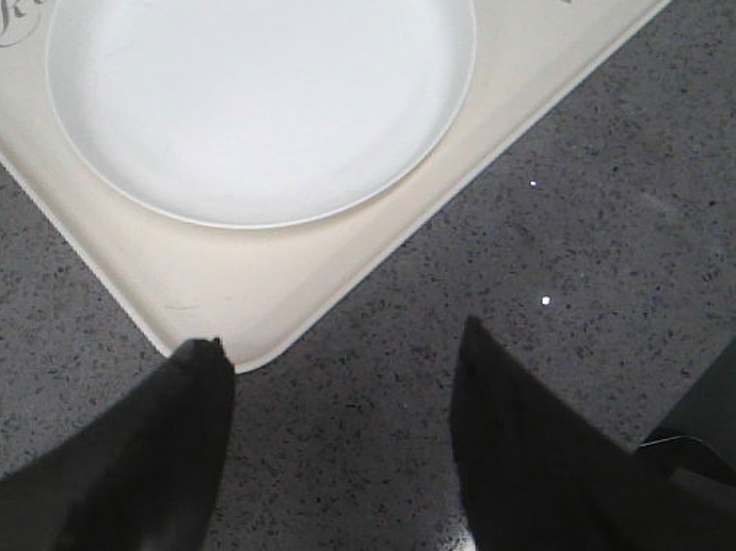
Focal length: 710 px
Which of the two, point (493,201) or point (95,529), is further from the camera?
Point (493,201).
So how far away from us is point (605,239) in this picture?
11.4 inches.
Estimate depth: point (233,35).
12.6 inches.
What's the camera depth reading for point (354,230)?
11.4 inches.
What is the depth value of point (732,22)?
12.7 inches.
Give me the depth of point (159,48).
12.6 inches.
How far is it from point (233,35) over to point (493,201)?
5.6 inches.
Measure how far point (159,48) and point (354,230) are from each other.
5.0 inches.
